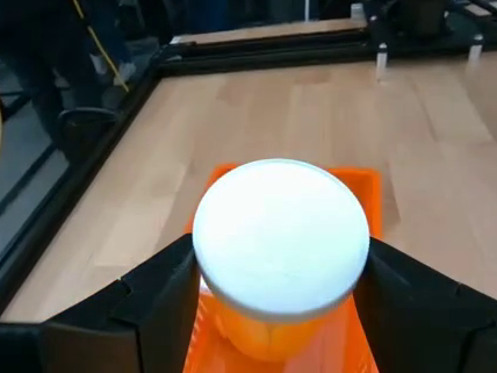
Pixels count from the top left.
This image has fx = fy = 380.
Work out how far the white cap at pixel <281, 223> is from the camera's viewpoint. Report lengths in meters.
Maybe 0.102 meters.
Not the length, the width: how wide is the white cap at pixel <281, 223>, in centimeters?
I'd estimate 4.6 centimeters.
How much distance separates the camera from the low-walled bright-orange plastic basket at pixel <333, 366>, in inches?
8.2 inches.
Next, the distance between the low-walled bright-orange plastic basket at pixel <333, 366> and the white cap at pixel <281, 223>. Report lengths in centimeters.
Estimated: 14.5 centimeters.
